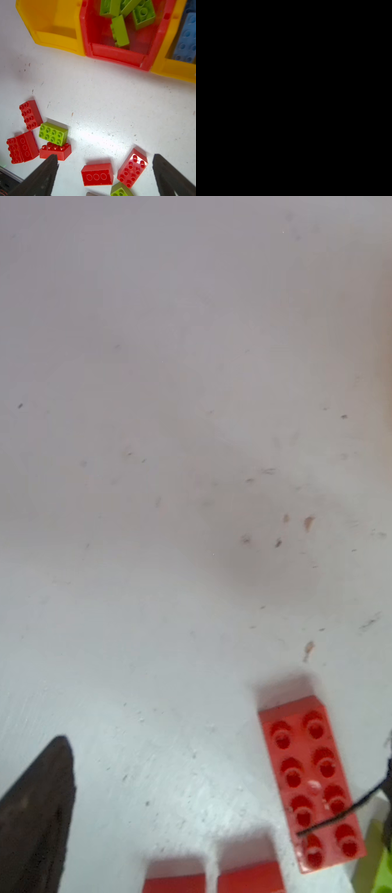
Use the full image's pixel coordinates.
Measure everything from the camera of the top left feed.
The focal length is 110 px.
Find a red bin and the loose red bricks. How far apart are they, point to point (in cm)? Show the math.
Red bin: pixel (116, 54), depth ≈ 18.8 cm
Loose red bricks: pixel (96, 174), depth ≈ 22.9 cm
Difference in the image plane ≈ 22.2 cm
Depth difference = 22.9 - 18.8 = 4.1 cm
Distance = √(difference in the image plane² + depth difference²) = √(22.2² + 4.1²) = 22.6 cm
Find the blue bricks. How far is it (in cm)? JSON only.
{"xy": [192, 35], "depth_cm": 16.1}
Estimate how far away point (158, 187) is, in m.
0.085
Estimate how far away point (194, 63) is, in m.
0.186
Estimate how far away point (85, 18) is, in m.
0.162
